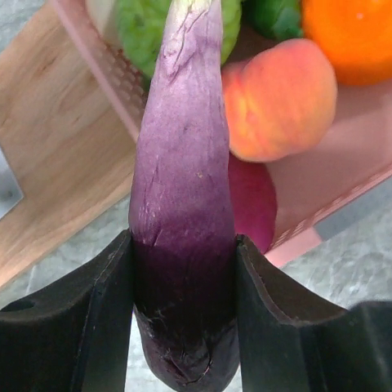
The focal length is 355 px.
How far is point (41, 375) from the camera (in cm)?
5.5
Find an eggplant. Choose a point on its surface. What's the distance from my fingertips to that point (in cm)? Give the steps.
Where the fingertips would meet: at (187, 239), depth: about 14.9 cm
Eggplant: at (182, 155), depth: about 11.8 cm
Forward = object depth - fingertip depth = 11.8 - 14.9 = -3.1 cm
Right of the fingertips: about -0.1 cm
Down from the fingertips: about -3.2 cm
Distance = sqrt(forward^2 + right^2 + down^2) = sqrt((-3.1)^2 + (-0.1)^2 + (-3.2)^2) = 4.5 cm
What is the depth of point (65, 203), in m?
0.36
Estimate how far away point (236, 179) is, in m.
0.24
